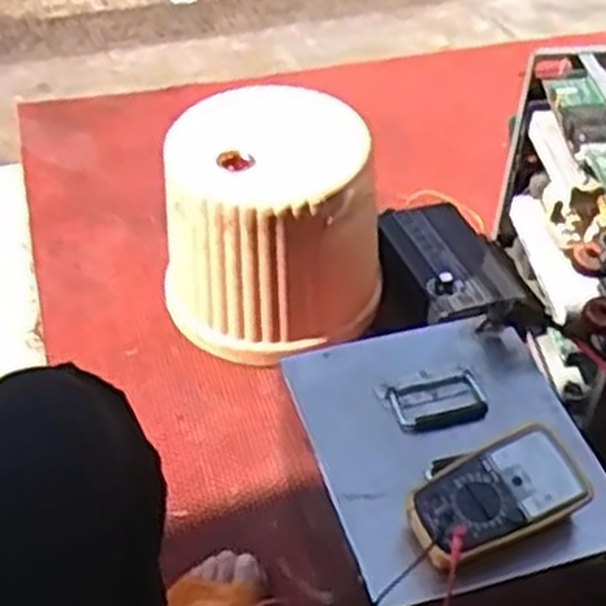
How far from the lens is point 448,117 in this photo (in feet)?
5.610

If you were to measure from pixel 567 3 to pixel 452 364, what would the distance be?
1.227 meters

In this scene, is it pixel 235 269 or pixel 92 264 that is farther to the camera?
pixel 92 264

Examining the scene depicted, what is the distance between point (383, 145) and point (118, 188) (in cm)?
47.9

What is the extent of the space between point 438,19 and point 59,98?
29.40 inches

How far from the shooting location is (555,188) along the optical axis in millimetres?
1205

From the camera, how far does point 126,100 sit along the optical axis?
1.760m

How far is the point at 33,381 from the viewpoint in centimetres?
57.4

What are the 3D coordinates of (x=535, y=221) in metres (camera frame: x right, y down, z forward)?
(0.303, -0.106, 1.281)

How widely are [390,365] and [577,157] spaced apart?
0.328 meters

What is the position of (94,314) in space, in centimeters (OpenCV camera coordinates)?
(-27.8, 1.6, 132.3)

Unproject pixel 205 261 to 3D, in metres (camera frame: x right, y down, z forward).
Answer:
(-0.116, -0.049, 1.183)

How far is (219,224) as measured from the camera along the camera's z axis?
1.132 metres

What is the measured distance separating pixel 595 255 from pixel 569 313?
0.245 feet

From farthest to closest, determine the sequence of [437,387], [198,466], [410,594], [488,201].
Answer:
1. [488,201]
2. [198,466]
3. [437,387]
4. [410,594]

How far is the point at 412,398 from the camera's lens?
1002 mm

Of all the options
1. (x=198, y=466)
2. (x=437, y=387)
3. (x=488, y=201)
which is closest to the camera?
(x=437, y=387)

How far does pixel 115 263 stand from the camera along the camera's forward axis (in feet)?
4.616

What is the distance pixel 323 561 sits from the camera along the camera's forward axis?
3.343 ft

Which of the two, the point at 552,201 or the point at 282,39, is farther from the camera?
the point at 282,39

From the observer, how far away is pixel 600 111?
1119 millimetres

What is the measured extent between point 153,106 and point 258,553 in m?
0.930

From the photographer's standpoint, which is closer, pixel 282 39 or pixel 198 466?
pixel 198 466
